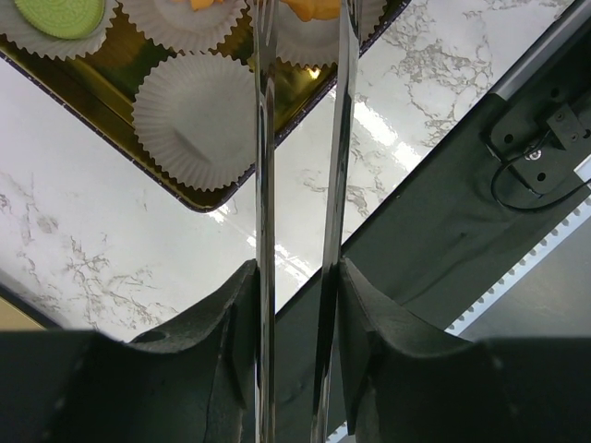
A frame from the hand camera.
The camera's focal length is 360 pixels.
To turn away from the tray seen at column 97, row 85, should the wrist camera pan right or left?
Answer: right
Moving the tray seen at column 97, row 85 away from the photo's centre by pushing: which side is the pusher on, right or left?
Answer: right
